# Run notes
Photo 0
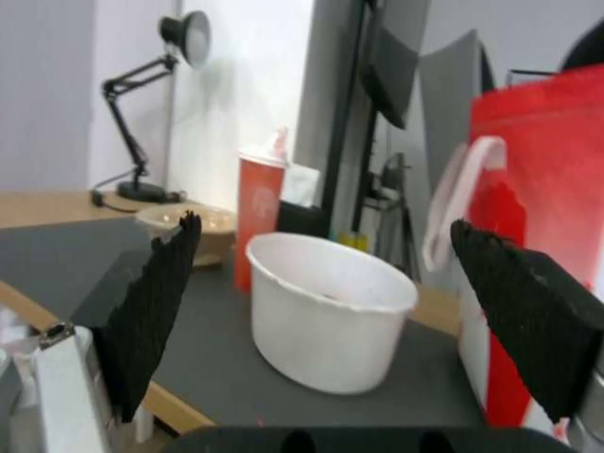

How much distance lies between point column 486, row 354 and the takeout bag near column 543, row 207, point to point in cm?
12.7cm.
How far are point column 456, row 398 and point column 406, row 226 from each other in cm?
237.2cm.
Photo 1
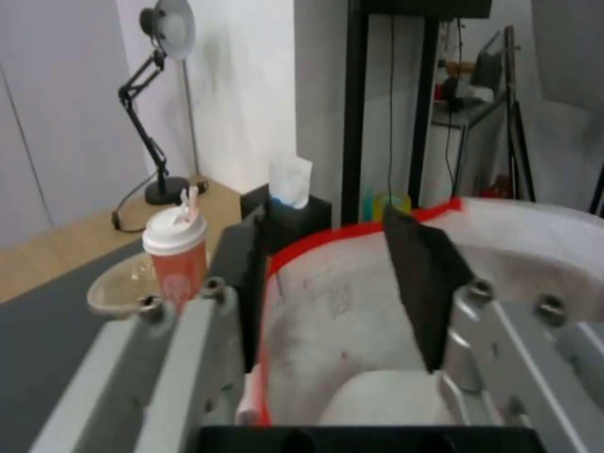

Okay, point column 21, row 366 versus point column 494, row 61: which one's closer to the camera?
Point column 21, row 366.
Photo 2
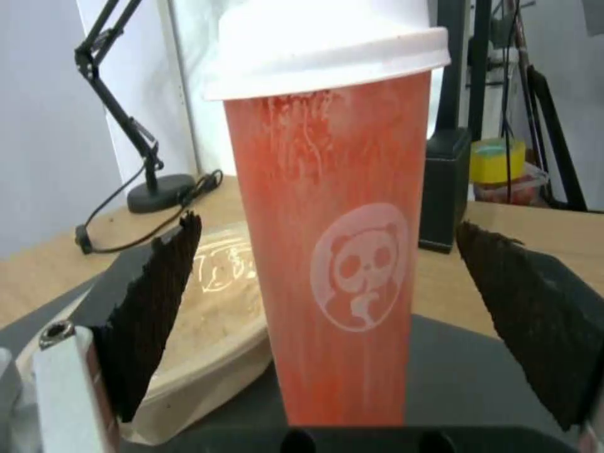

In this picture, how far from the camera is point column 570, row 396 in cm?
7.6cm.
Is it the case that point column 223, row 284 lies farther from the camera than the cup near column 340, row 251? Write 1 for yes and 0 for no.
1
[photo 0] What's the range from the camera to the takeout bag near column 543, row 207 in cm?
24.5cm.
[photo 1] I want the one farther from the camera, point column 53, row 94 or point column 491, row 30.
Point column 491, row 30.
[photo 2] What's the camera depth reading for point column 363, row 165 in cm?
9.1cm.
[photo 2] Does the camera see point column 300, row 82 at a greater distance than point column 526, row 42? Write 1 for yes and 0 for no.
0
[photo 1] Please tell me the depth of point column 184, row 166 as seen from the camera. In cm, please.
121.4cm.
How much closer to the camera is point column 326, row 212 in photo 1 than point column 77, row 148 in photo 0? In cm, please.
51.7cm.
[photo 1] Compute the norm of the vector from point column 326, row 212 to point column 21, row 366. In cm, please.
61.5cm.
